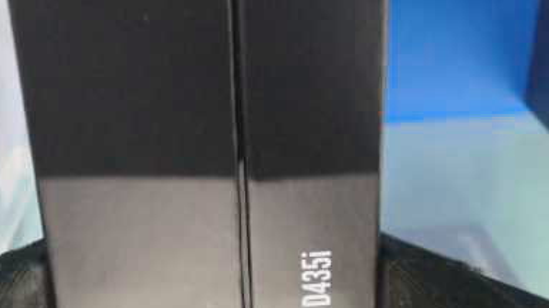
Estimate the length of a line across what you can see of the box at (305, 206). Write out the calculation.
True size ≈ 2.0 cm
Opposite edges: (245, 206), (377, 206)
Size in pixels = 377 − 245 = 132 px
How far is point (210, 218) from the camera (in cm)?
13.6
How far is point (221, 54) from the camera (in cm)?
12.6
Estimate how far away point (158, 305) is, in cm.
14.2
